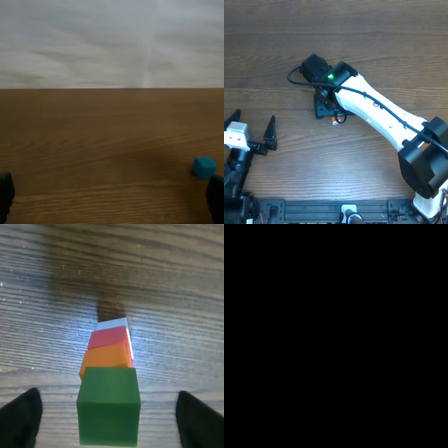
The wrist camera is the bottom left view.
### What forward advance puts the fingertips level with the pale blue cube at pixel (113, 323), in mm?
~81mm.

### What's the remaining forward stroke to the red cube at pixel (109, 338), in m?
~0.044m.

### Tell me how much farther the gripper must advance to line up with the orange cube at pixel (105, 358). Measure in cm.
~2.1cm.

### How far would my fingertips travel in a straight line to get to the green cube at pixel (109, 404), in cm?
~1.8cm.

